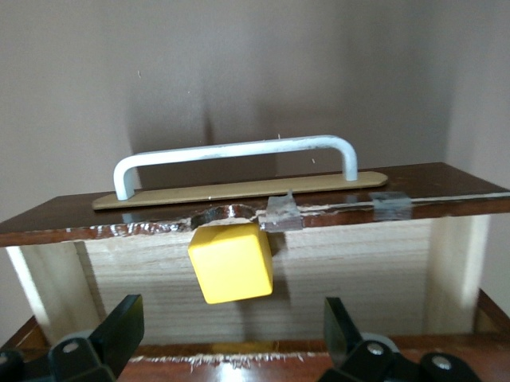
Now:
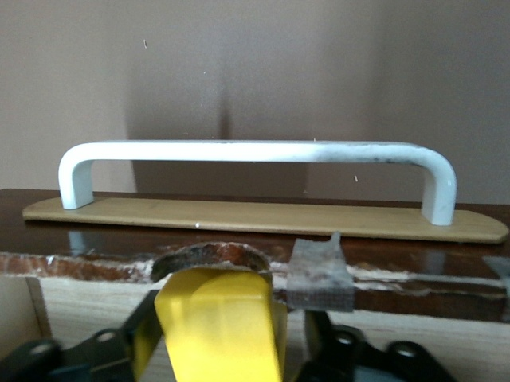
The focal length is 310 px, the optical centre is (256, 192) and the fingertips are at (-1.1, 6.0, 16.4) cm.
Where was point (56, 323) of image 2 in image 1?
[105, 291]
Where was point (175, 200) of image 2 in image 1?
[189, 187]
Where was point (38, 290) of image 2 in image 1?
[89, 268]
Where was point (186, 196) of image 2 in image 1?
[194, 184]
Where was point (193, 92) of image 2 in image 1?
[181, 108]
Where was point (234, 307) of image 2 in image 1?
[237, 243]
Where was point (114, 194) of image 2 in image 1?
[145, 189]
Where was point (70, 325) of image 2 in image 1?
[116, 291]
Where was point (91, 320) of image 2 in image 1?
[131, 285]
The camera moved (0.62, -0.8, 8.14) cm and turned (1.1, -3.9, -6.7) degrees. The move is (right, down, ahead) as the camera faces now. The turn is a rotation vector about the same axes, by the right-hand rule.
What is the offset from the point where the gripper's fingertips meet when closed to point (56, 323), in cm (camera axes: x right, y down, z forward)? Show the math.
In image 1: (105, 291)
Lens distortion: small
Corrected for the turn = (105, 291) rotated by (-1.1, 3.9, 6.7) degrees = (119, 278)
Shift in x = 119 - 56 = 63 px
Pixels from centre = 119 - 256 = -137 px
Depth = (focal length * move right - pixels from centre * move ahead) / shift = (310 * 0.62 - (-137) * 8.14) / 63 = (192.2 - (-1115.18)) / 63 = 1307.38 / 63 = 20.8 cm
Right of the camera ≈ -13.6 cm
Down from the camera ≈ 9.0 cm
From the fingertips = (right, down, depth) - fingertips = (-13.6, 9.0, 20.8) - (-1.1, 6.0, 16.4) = (-12.5, 3.0, 4.4) cm
Between the fingers? no
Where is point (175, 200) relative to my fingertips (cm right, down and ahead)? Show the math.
In image 1: (189, 187)
Lens distortion: small
Corrected for the turn = (189, 187) rotated by (-1.1, 3.9, 6.7) degrees = (211, 187)
Shift in x = 211 - 175 = 36 px
Pixels from centre = 211 - 256 = -45 px
Depth = (focal length * move right - pixels from centre * move ahead) / shift = (310 * 0.62 - (-45) * 8.14) / 36 = (192.2 - (-366.3)) / 36 = 558.5 / 36 = 15.5 cm
Right of the camera = (x - centre x) * depth / focal length = (175 - 256) * 15.5 / 310 = -4.0 cm
Down from the camera = (y - centre y) * depth / focal length = (200 - 192) * 15.5 / 310 = 0.4 cm
From the fingertips = (right, down, depth) - fingertips = (-4.0, 0.4, 15.5) - (-1.1, 6.0, 16.4) = (-2.9, -5.6, -0.9) cm
Between the fingers? no
